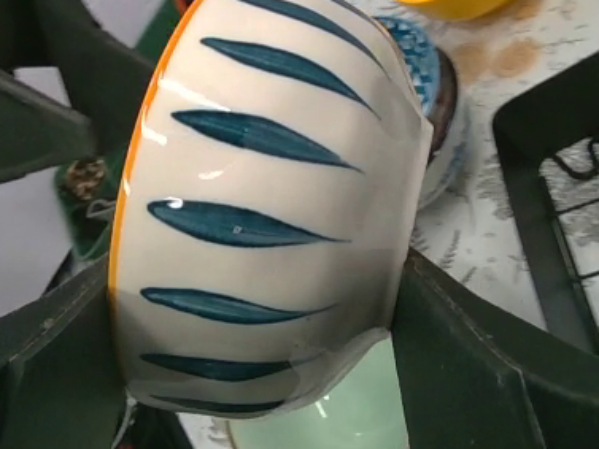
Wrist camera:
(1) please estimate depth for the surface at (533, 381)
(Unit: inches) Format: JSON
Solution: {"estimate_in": 2.9}
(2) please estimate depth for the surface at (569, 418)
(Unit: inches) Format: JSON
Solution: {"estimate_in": 2.5}
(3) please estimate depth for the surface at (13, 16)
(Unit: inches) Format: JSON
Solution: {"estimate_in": 11.0}
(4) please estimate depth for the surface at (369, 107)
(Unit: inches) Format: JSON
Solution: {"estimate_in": 4.7}
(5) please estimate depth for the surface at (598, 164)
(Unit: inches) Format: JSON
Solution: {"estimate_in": 12.7}
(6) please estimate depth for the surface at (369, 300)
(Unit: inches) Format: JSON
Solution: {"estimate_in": 5.0}
